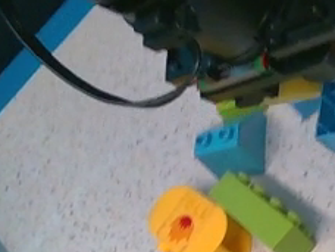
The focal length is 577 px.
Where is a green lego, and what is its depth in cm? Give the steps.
Pixel: (262, 219)
Opposite edges: (250, 232), (278, 200)
Span in pixels = sqrt((278 - 250)^2 + (232 - 200)^2) = 43 px
True span ≈ 2.5 cm
Depth = focal length * true span / span in pixels = 577 * 2.5 / 43 = 33.5 cm
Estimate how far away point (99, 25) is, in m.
0.577
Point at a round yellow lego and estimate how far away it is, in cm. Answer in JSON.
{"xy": [197, 233], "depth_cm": 34.0}
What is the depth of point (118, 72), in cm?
51.9
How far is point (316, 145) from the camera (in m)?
0.372
